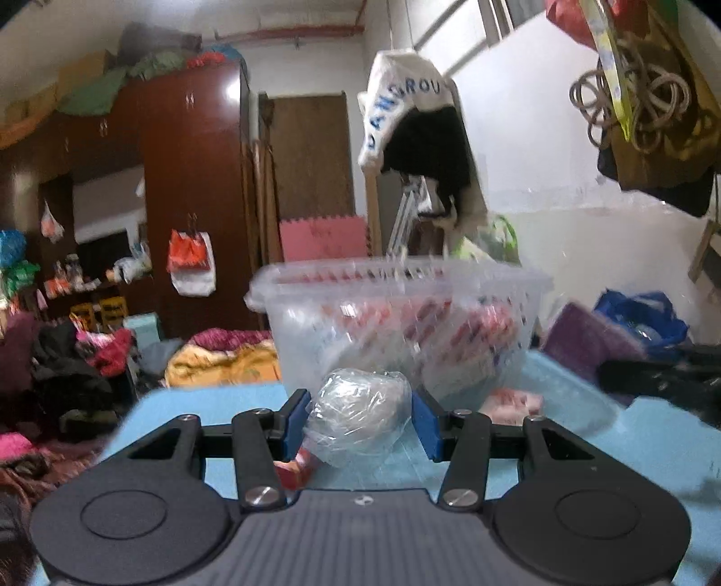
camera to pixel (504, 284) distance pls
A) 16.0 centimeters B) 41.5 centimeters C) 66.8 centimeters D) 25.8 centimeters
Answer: D
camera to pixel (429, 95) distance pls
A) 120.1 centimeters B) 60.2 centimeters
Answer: A
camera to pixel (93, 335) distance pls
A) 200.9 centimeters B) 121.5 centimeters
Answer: B
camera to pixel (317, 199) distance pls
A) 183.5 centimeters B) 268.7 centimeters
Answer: B
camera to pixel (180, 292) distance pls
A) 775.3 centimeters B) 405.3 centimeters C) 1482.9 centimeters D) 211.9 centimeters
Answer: D
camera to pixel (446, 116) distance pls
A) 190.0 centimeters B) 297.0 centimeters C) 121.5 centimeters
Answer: C
